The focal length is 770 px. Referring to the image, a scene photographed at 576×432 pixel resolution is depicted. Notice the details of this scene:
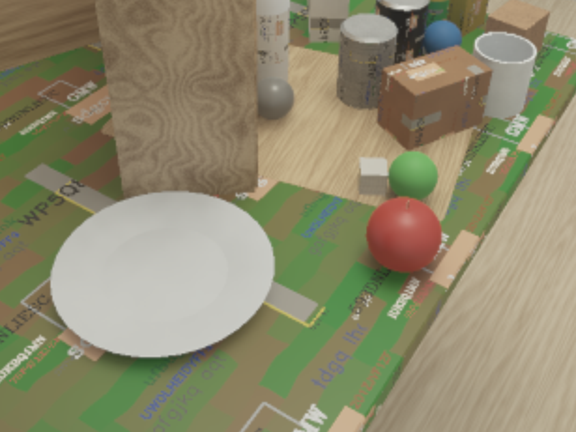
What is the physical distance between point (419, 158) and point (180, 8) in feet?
1.041

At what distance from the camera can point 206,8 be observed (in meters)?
0.729

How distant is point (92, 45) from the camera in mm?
1135

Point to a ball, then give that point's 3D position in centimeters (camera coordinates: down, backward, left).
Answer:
(275, 98), at (-14.9, -96.4, 1.5)

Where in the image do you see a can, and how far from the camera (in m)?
(363,58), 0.966 m

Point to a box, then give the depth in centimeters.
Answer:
(432, 96), 91.9 centimeters

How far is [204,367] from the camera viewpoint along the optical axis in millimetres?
724

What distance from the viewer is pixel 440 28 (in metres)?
1.084

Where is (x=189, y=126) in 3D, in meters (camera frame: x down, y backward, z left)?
(-0.097, -0.824, 0.106)

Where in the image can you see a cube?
(373,176)

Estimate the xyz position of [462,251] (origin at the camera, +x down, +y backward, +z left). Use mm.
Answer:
(38, -837, -188)

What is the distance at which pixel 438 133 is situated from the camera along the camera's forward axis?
970 mm

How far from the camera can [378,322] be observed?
0.765m

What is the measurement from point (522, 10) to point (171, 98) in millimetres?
587

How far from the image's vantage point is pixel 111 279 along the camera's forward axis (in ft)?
2.604

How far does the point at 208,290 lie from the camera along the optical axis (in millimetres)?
785
